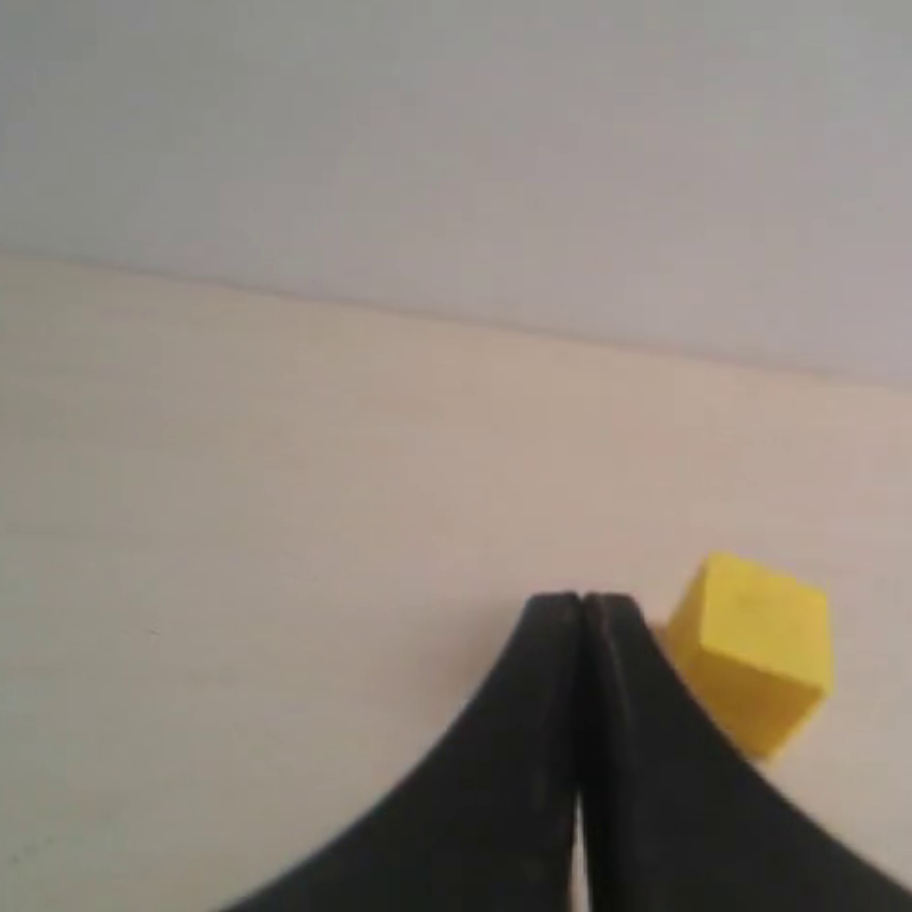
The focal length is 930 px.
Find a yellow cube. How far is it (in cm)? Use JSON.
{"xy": [745, 637], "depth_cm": 40.9}
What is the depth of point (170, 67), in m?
0.499
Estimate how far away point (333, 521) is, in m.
0.468
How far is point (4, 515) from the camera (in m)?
0.417
